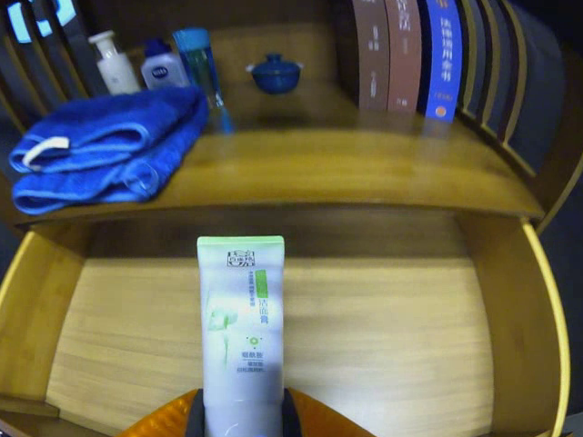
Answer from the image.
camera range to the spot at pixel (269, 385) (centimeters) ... 11.0
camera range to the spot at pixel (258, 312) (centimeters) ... 12.8
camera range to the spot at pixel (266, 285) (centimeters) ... 13.4
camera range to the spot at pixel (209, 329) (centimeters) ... 12.0
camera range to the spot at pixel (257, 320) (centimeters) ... 12.6
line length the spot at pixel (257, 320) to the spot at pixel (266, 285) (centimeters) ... 1.9
